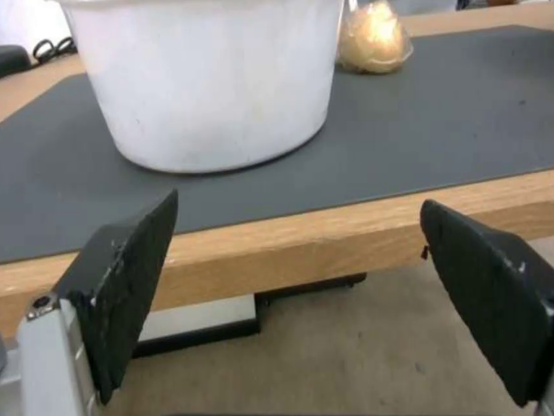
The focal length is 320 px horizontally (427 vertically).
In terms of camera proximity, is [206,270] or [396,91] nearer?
[206,270]

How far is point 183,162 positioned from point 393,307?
1.11 meters

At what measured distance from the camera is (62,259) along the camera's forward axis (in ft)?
0.58

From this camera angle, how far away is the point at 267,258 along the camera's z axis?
17.5 cm

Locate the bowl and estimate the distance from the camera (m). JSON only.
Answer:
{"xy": [209, 86], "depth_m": 0.203}

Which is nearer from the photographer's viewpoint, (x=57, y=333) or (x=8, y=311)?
(x=57, y=333)

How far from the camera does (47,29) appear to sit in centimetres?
69.7

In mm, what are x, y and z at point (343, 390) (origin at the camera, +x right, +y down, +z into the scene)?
(205, 418, 961)

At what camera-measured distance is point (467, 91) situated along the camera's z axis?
347 mm

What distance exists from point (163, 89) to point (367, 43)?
27.1cm

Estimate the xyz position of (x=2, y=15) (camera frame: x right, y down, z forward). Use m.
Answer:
(-0.598, -0.314, 0.676)

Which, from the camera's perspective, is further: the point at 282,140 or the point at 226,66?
the point at 282,140

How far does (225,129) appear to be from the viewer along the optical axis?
0.22m

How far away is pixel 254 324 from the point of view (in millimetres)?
1121

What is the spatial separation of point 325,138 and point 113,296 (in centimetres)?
21.8

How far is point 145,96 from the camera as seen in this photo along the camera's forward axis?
8.03 inches

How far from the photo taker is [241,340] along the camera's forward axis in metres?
1.10

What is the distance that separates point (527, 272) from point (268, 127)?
177 mm
